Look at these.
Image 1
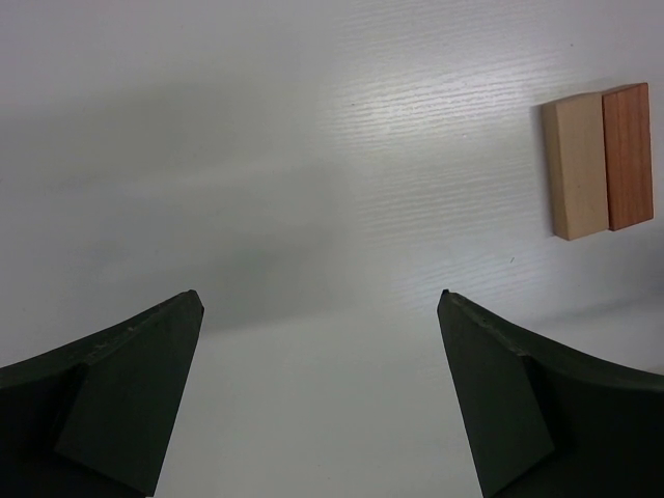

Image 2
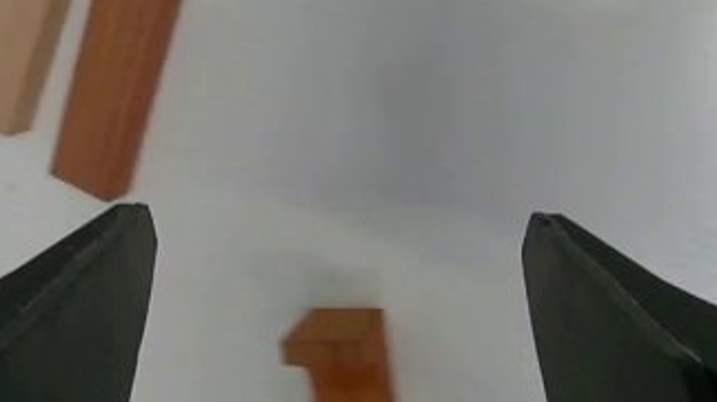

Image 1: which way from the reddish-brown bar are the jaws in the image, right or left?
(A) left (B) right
A
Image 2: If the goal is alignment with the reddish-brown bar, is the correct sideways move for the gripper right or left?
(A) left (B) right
A
